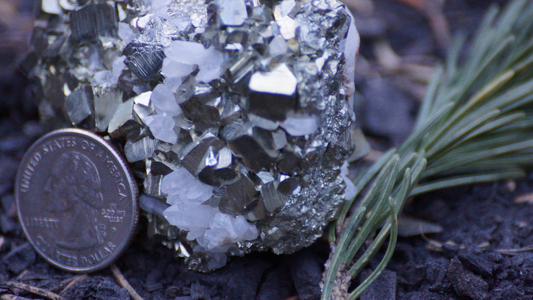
[request] Hey, how wide's the silver quarter coin? (in centimetres)
[reply] Approximately 2.4 cm
[request] From end to end, how long is the white quartz crystal seen at (350, 58)? (in centimetres)
[reply] Approximately 1.6 cm
[request] The silver quarter coin seen at (76, 200) is how far from the wood chip seen at (416, 226)? (in centimetres)
[reply] Approximately 6.0 cm
[request] Please tell me the depth of the white quartz crystal seen at (350, 58) as seen from the camera. (in centimetres)
[reply] Approximately 8.5 cm
